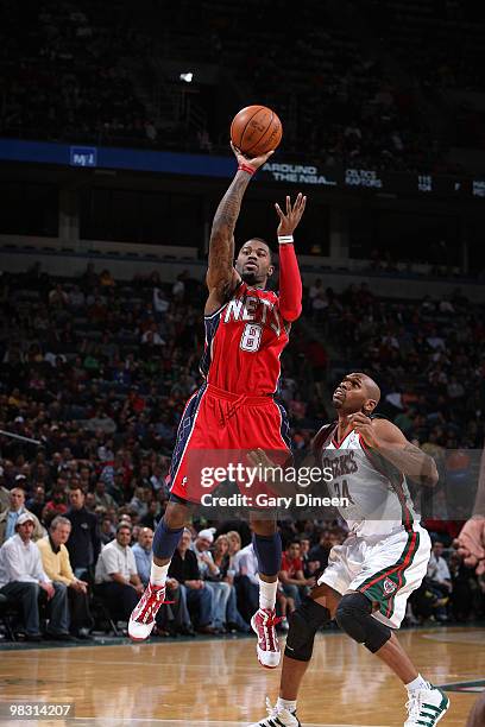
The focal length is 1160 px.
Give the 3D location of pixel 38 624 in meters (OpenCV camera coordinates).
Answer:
(-2.19, 2.81, 12.45)

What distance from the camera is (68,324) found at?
21.6 m

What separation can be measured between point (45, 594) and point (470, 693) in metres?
5.05

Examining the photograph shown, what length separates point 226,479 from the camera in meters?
6.88

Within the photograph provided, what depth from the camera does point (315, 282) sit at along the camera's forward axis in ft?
86.1

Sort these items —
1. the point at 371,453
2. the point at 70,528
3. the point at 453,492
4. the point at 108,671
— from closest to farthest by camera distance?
the point at 371,453
the point at 108,671
the point at 70,528
the point at 453,492

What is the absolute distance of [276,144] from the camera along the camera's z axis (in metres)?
6.84

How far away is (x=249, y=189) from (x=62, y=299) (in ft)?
20.1

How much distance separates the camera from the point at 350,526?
706 cm

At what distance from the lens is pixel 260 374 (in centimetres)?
701

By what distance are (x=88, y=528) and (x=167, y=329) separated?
32.1ft

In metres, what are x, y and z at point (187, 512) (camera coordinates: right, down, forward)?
(-0.33, 0.89, 6.94)

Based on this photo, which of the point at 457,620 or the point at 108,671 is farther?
the point at 457,620

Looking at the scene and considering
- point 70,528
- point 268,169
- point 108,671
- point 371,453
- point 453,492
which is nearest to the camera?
point 371,453

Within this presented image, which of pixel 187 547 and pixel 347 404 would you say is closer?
pixel 347 404

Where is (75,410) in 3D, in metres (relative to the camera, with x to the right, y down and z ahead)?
(-2.76, 0.77, 19.09)

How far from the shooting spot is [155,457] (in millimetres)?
17031

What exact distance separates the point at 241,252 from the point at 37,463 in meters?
8.85

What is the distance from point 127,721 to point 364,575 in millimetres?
1947

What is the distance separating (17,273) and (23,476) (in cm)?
967

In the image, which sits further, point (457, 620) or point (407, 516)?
point (457, 620)

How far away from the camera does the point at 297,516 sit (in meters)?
14.6

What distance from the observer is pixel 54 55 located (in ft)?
82.9
